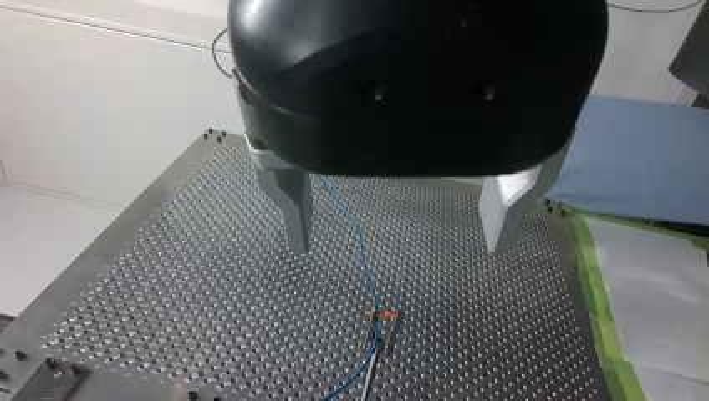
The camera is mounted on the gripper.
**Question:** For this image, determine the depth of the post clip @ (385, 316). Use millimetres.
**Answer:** Around 742mm.

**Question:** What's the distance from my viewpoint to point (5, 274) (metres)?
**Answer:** 1.608m, roughly.

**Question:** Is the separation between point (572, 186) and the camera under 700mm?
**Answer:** No.

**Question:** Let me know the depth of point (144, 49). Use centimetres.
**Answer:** Its depth is about 156.6cm.

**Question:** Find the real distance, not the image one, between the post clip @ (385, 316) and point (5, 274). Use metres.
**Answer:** I get 1.446m.

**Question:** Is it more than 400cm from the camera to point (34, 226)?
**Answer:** No.

